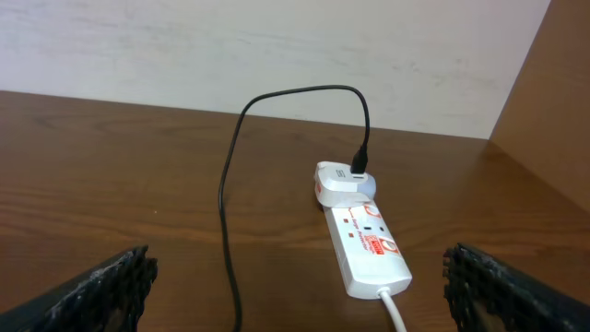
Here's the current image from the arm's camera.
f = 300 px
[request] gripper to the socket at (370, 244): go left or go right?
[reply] Confirmed: right.
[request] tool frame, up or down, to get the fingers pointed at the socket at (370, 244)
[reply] Go down.
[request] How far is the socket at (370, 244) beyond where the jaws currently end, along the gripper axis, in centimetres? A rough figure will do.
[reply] About 17 centimetres.
